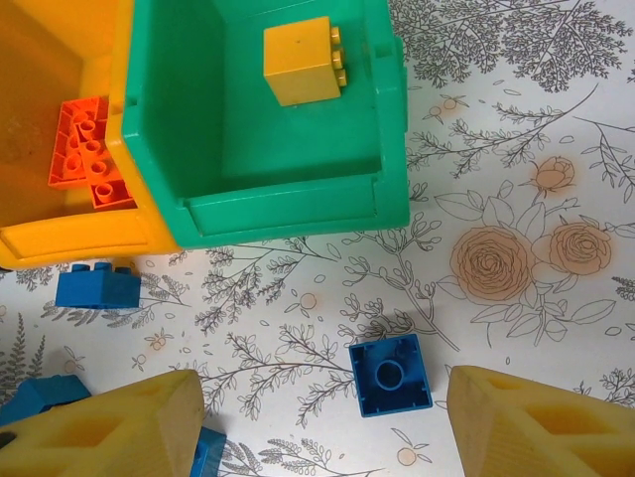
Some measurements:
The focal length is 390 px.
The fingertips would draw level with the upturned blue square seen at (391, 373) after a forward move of 0.07 meters.
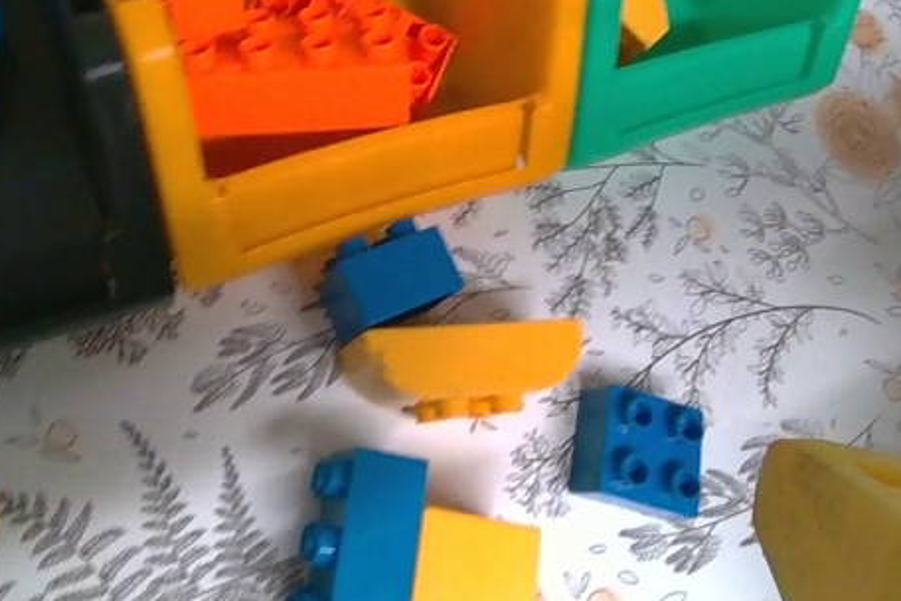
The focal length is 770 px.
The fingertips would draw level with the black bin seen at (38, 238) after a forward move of 0.08 meters.
